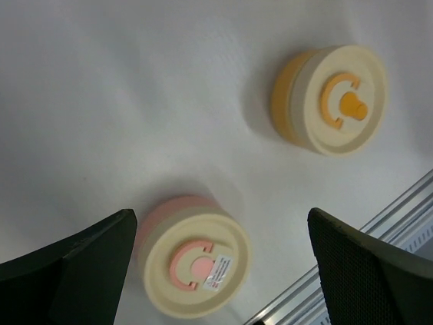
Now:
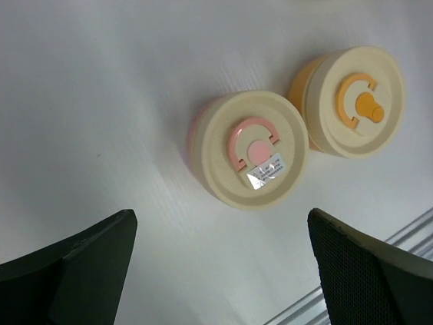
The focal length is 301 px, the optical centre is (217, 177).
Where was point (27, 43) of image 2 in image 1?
out of view
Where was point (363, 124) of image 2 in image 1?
[347, 124]
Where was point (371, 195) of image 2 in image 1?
[357, 181]
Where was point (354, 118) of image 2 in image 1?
[338, 119]
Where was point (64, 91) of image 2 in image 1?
[42, 118]
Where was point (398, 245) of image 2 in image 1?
[383, 223]
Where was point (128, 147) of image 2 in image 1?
[115, 165]
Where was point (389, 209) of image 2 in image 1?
[374, 191]
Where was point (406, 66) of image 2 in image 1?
[389, 50]
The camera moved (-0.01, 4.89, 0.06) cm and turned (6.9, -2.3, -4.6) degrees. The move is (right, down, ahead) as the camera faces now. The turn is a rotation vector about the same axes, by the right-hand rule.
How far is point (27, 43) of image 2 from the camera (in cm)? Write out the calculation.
Match in image 1: out of view, so can't triangulate
Estimated depth ≈ 26.7 cm
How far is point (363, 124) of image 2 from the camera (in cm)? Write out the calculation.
Match in image 1: (347, 124)
Lens distortion: small
With the camera's turn undone = (347, 124) rotated by (-6.9, 2.3, 4.6) degrees = (362, 171)
Shift in y = 171 - 124 = 47 px
Pixels from centre = 171 - 177 = -6 px
Depth = (focal length × move down - pixels from centre × move ahead) / shift = (301 × 4.89 - (-6) × 0.06) / 47 = (1471.89 - (-0.36)) / 47 = 1472.25 / 47 = 31.3 cm
